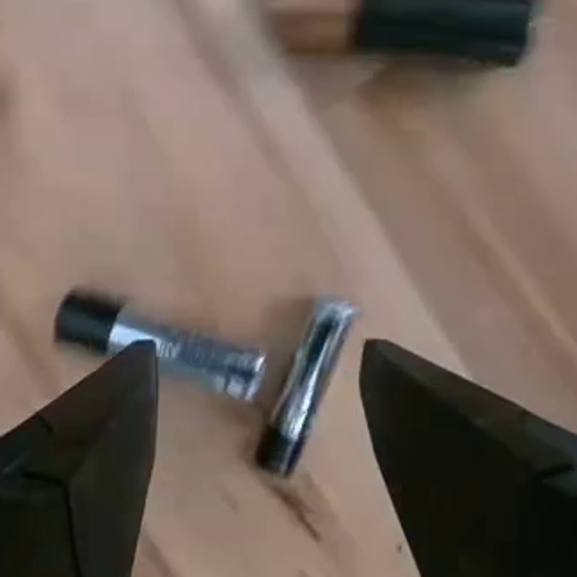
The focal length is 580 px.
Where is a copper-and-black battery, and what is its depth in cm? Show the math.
Pixel: (400, 16)
Endpoints: (268, 10), (532, 26)
Apparent size = √((532 − 268)² + (26 − 10)²) = 264 px
Physical size ≈ 5.0 cm
Distance from the camera = focal length × physical size / apparent size = 580 × 5.0 / 264 = 11.0 cm
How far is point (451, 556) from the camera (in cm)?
7.5
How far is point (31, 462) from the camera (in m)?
0.061
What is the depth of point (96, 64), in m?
0.130
